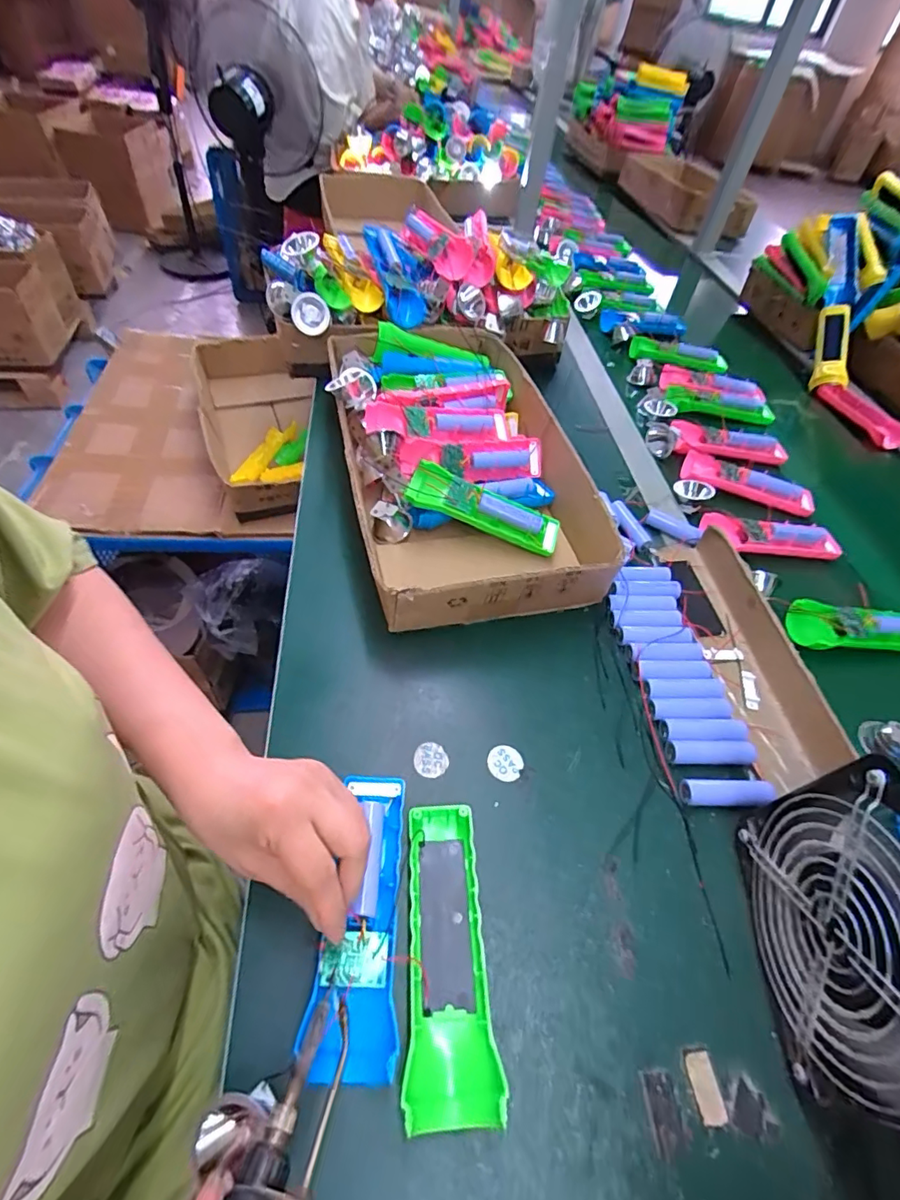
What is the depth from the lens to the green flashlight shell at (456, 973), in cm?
30.4
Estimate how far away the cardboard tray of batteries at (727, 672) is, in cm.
45.0
